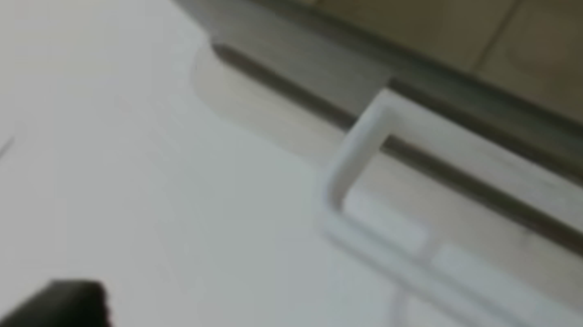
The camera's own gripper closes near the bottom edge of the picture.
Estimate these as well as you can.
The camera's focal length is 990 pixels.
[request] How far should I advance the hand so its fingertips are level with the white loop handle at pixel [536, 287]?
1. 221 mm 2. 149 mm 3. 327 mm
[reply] 2
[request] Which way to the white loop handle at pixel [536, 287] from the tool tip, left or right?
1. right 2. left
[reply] 1
